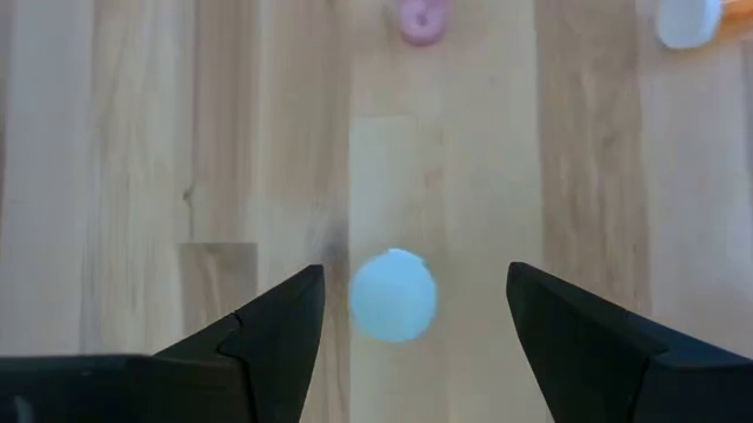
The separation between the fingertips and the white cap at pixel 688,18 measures 0.168 m.
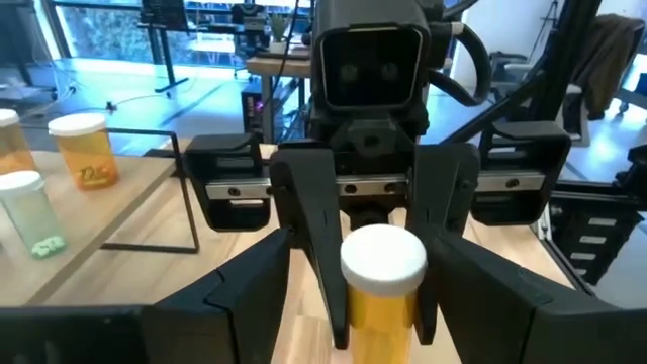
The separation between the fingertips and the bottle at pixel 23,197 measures 0.245 m.
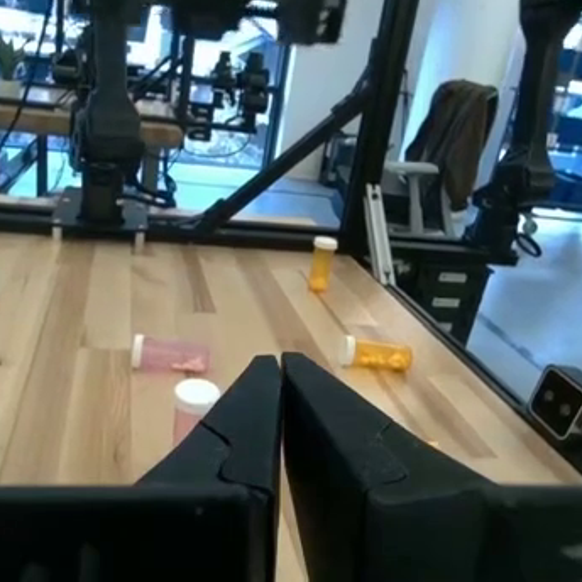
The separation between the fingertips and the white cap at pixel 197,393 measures 0.218 m.
